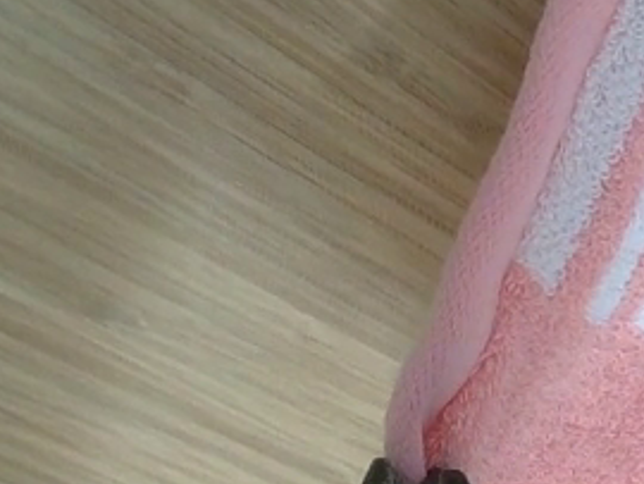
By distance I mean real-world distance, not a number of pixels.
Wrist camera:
| distance between the spot at pixel 413,337 and the spot at pixel 17,385 | 7.8 cm. |
| distance from camera to the spot at pixel 144,72 | 16.2 cm. |
| spatial distance the spot at pixel 323,389 to the spot at pixel 313,447 | 1.5 cm. |
| camera depth of the spot at pixel 413,337 | 18.5 cm. |
| Distance (the spot at pixel 144,72, the spot at pixel 337,234) | 4.3 cm. |
| viewer distance to the spot at pixel 337,234 | 17.5 cm. |
